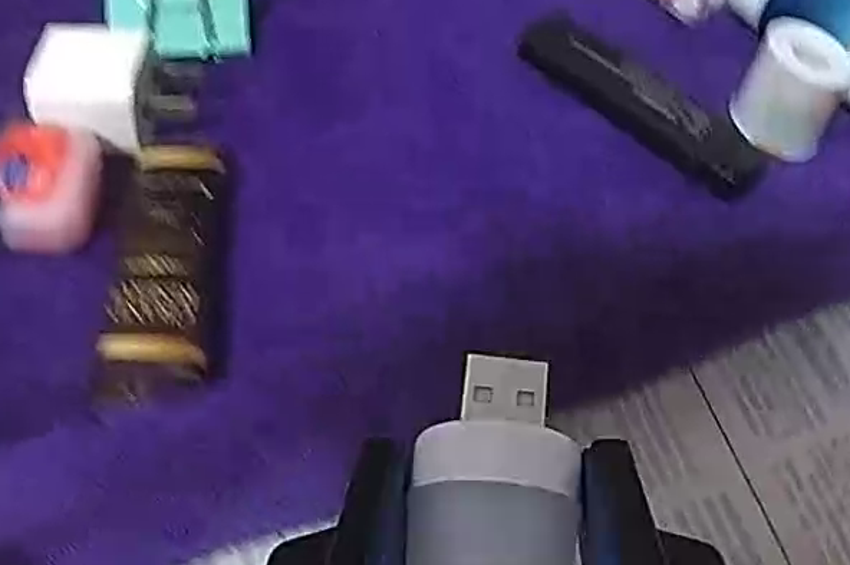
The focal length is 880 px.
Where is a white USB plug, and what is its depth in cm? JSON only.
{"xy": [493, 479], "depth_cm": 10.8}
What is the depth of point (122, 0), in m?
0.228
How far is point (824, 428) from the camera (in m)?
0.206
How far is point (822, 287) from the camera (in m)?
0.216
